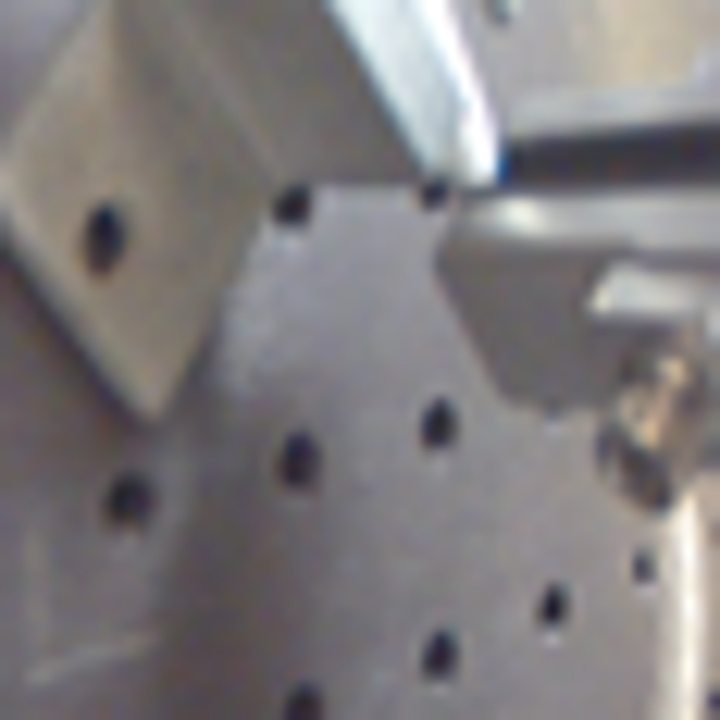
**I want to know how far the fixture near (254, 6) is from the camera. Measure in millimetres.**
Roughly 132 mm.

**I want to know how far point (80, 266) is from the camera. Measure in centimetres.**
Roughly 13.5 cm.

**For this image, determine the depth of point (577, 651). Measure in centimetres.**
Roughly 20.4 cm.

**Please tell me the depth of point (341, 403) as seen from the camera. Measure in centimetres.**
Roughly 16.6 cm.

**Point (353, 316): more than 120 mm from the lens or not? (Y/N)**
Y.

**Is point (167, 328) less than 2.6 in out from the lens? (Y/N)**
N.

